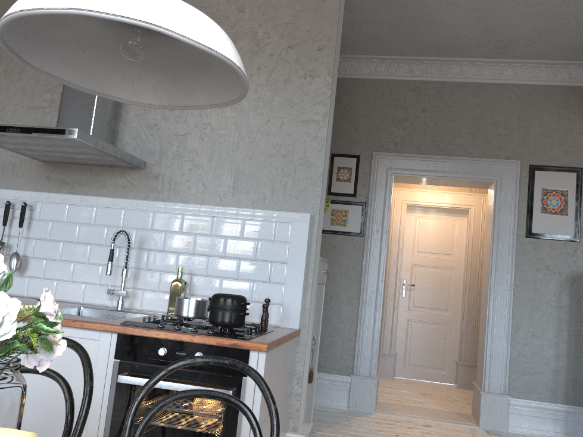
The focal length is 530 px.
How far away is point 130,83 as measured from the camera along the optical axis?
1022 mm

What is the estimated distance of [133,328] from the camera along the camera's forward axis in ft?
7.86

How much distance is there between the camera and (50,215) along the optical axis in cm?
337

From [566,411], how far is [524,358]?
53 cm

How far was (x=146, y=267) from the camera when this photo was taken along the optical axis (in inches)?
126

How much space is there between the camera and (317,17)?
3235 millimetres

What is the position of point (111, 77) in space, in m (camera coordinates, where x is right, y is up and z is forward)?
(-0.34, 0.27, 1.01)

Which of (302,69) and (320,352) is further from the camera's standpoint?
(320,352)

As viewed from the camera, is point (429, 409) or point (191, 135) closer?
point (191, 135)

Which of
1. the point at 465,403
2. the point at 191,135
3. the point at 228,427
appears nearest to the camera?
the point at 228,427

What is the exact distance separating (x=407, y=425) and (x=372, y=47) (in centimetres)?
335

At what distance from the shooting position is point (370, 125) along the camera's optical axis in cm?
510

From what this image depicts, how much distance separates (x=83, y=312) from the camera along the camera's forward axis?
3104mm

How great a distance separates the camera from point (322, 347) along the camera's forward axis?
16.2 ft

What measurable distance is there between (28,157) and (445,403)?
175 inches

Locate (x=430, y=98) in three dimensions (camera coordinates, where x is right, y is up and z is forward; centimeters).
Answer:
(133, 115, 501)

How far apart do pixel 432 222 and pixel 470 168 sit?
202 centimetres

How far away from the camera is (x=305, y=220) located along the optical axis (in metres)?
3.05

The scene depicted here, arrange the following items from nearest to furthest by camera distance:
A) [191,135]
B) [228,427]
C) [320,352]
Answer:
[228,427]
[191,135]
[320,352]

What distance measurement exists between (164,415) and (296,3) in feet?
8.07

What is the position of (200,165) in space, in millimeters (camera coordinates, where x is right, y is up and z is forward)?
(-555, 328, 3263)

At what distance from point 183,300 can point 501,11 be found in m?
3.18
